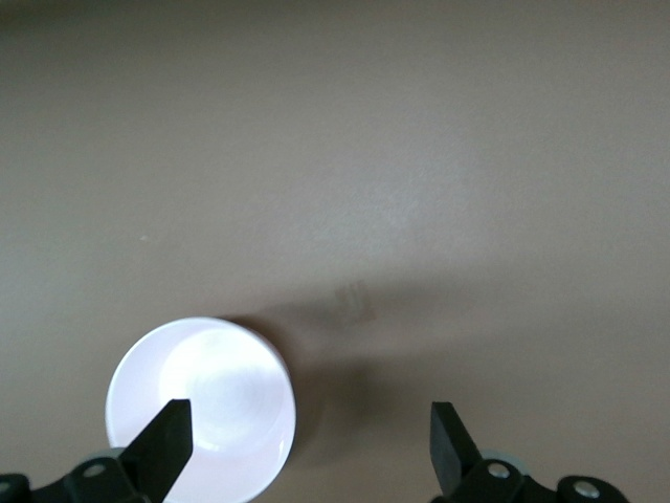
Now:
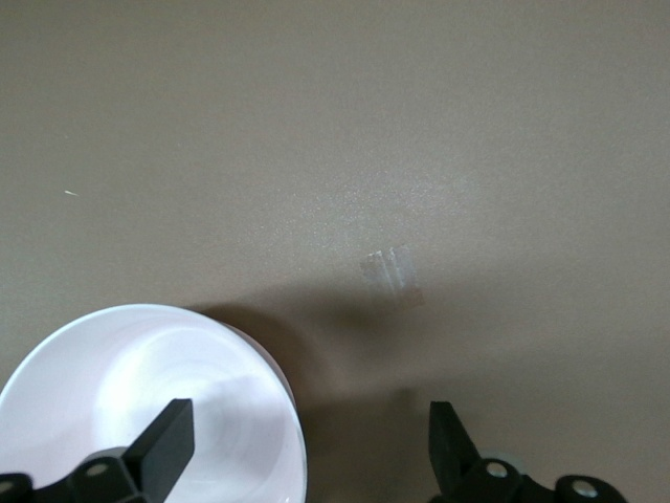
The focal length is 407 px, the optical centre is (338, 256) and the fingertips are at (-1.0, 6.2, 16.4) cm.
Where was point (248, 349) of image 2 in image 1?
[260, 343]
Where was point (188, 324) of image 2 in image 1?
[221, 327]
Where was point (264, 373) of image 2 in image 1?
[270, 358]
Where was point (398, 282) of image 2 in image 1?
[358, 305]
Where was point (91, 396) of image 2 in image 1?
[160, 379]
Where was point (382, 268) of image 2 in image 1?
[349, 296]
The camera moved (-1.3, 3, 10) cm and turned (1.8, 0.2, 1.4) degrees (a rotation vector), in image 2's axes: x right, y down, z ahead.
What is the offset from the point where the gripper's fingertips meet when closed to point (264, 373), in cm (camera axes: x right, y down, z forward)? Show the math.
Same point in image 1: (270, 358)
Lens distortion: small
Corrected for the turn = (270, 358) rotated by (-1.8, -0.2, -1.4) degrees = (271, 373)
Shift in x = 271 − 264 = 7 px, too small to triangulate
Depth ≈ 18.4 cm
Right of the camera = (x − centre x) × depth ÷ focal length = (264 − 338) × 18.4 ÷ 407 = -3.3 cm
Down from the camera = (y − centre y) × depth ÷ focal length = (373 − 256) × 18.4 ÷ 407 = 5.3 cm
Offset = (right, down, depth) − fingertips = (-3.3, 5.3, 18.4) − (-1.0, 6.2, 16.4) = (-2.3, -0.9, 2.0) cm
Is that point where the fingertips would close? no
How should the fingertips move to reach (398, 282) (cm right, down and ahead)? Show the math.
Same point in image 1: (358, 305)
Lens distortion: small
Corrected for the turn = (358, 305) rotated by (-1.8, -0.2, -1.4) degrees = (358, 318)
Shift in x = 358 − 398 = -40 px
Pixels from centre = 358 − 338 = 20 px
Depth = (focal length × move right − pixels from centre × move ahead) ÷ shift = (407 × (-1.3) − 20 × 10) ÷ (-40) = (-529.1 − 200) ÷ (-40) = -729.1 ÷ (-40) = 18.2 cm
Right of the camera = (x − centre x) × depth ÷ focal length = (398 − 338) × 18.2 ÷ 407 = 2.7 cm
Down from the camera = (y − centre y) × depth ÷ focal length = (282 − 256) × 18.2 ÷ 407 = 1.2 cm
Offset = (right, down, depth) − fingertips = (2.7, 1.2, 18.2) − (-1.0, 6.2, 16.4) = (3.7, -5.0, 1.8) cm
Is that point where the fingertips would close? no
